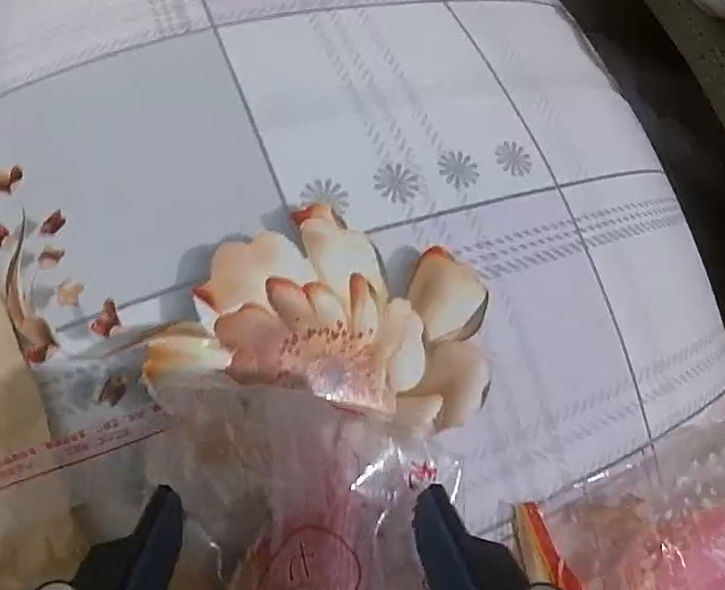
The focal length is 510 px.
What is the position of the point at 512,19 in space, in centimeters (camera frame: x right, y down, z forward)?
(6.8, -12.2, 19.5)

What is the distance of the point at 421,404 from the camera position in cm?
13.6

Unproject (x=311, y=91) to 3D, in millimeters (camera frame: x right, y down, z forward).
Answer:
(-15, -68, 159)

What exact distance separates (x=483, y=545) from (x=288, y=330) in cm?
7.4

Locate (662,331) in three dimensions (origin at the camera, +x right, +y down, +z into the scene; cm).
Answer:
(11.0, 0.9, 16.3)

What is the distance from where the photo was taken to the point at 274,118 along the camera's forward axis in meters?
0.153

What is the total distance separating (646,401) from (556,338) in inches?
1.69

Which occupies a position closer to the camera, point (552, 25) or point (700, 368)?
point (700, 368)

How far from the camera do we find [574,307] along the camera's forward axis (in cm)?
15.7

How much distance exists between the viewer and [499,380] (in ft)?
0.470

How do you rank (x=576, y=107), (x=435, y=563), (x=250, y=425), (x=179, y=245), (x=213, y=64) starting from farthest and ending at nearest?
(x=576, y=107) → (x=213, y=64) → (x=179, y=245) → (x=250, y=425) → (x=435, y=563)

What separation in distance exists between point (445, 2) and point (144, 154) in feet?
0.453

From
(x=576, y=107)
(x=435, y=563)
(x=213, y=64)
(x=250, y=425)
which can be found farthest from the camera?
(x=576, y=107)

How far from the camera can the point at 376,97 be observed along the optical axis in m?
0.164

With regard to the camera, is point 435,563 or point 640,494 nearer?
point 435,563

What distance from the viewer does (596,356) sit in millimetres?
154

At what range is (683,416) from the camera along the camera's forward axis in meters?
0.156

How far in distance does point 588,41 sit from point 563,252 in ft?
0.401

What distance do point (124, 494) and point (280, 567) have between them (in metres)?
0.045

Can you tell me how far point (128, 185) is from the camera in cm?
13.7

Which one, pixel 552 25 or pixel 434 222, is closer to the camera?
pixel 434 222

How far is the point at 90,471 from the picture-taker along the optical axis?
0.112 metres

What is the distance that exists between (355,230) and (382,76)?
0.204ft
